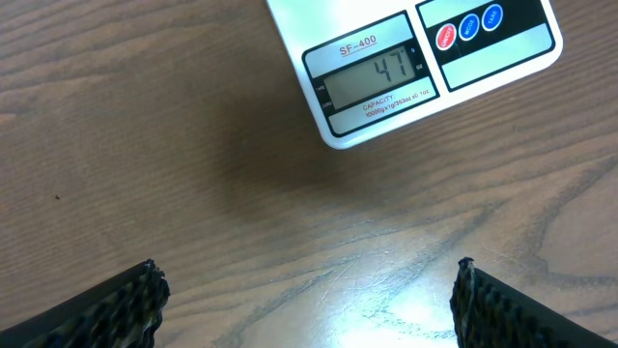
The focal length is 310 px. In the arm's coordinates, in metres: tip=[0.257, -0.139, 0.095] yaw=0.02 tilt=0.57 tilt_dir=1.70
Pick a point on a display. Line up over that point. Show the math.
Display: at (379, 73)
Where the gripper would land: (318, 245)
Error right in the picture ≈ 0.036 m
Error up in the picture ≈ 0.102 m
Picture right, in the arm's axes = (cos(yaw), sin(yaw)) = (cos(0.02), sin(0.02)) = (1.000, 0.020)
Picture up, in the arm's axes = (-sin(yaw), cos(yaw)) = (-0.020, 1.000)
Move = error right × picture right + error up × picture up = 0.036 × (1.000, 0.020) + 0.102 × (-0.020, 1.000) = (0.034, 0.103) m
Goal = tip + move = (0.257, -0.139) + (0.034, 0.103) = (0.291, -0.036) m
Length of the move = √(0.034² + 0.103²) = 0.108 m
Lined up before moving (within 0.02 m)? 0.108 ≥ 0.02, so no
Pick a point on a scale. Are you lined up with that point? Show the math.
Scale: at (396, 58)
Where the gripper would land: (318, 245)
Error right in the picture ≈ 0.046 m
Error up in the picture ≈ 0.111 m
Picture right, in the arm's axes = (cos(yaw), sin(yaw)) = (cos(0.02), sin(0.02)) = (1.000, 0.020)
Picture up, in the arm's axes = (-sin(yaw), cos(yaw)) = (-0.020, 1.000)
Move = error right × picture right + error up × picture up = 0.046 × (1.000, 0.020) + 0.111 × (-0.020, 1.000) = (0.044, 0.112) m
Goal = tip + move = (0.257, -0.139) + (0.044, 0.112) = (0.301, -0.027) m
Length of the move = √(0.044² + 0.112²) = 0.120 m
Lined up (within 0.02 m)? 0.120 ≥ 0.02, so no
